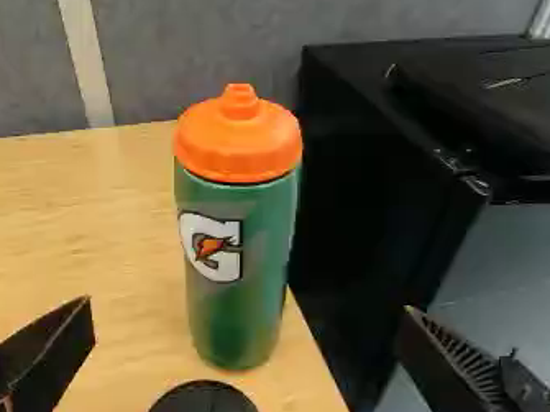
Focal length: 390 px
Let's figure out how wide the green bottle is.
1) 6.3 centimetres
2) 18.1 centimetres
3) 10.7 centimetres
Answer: 1
